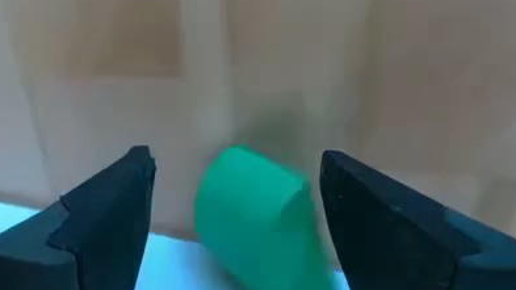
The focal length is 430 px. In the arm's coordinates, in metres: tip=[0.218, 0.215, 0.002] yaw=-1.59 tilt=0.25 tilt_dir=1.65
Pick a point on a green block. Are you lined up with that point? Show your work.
Green block: at (256, 228)
Going straight down, the gripper lands at: (242, 161)
Offset right in the picture ≈ 0.006 m
Offset up in the picture ≈ -0.013 m
Picture right, in the arm's axes = (cos(yaw), sin(yaw)) = (cos(-1.59), sin(-1.59)) = (-0.019, -1.000)
Picture up, in the arm's axes = (-sin(yaw), cos(yaw)) = (1.000, -0.019)
Move = offset right × picture right + offset up × picture up = 0.006 × (-0.019, -1.000) + (-0.013) × (1.000, -0.019) = (-0.013, -0.006) m
Target = tip + move = (0.218, 0.215) + (-0.013, -0.006) = (0.205, 0.209) m
Length of the move = √((-0.013)² + (-0.006)²) = 0.014 m
Lined up (within 0.02 m)? 0.014 < 0.02, so yes
